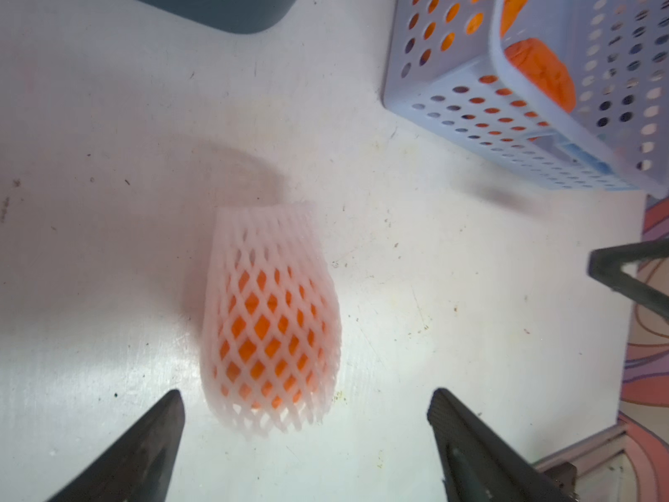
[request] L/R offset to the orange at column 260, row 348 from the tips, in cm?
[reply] Left: 2 centimeters
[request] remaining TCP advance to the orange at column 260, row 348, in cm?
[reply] 2 centimeters
